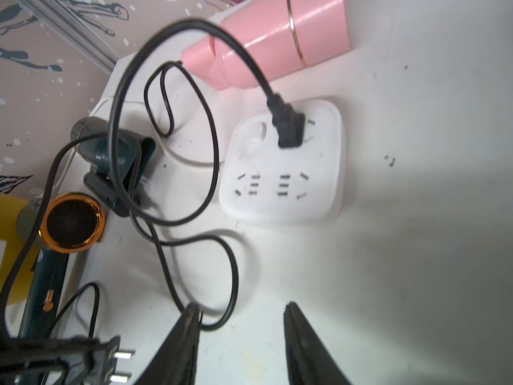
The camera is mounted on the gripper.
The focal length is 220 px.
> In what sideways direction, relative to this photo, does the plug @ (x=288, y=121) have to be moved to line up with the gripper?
left
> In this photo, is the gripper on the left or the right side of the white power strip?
left
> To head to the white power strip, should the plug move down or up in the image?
down
